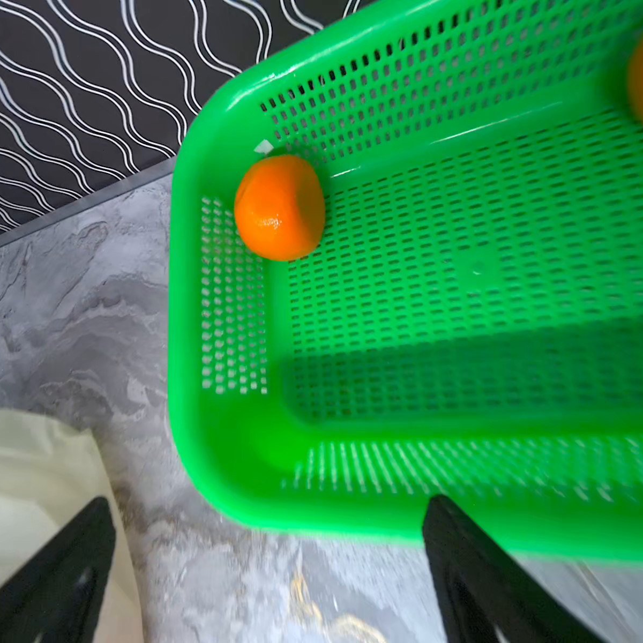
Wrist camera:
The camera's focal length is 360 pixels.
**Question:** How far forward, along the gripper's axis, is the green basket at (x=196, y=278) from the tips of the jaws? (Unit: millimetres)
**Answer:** 165 mm

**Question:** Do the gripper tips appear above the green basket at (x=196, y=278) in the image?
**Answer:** no

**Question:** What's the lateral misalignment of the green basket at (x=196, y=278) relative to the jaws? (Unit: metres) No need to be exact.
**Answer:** 0.05 m to the left

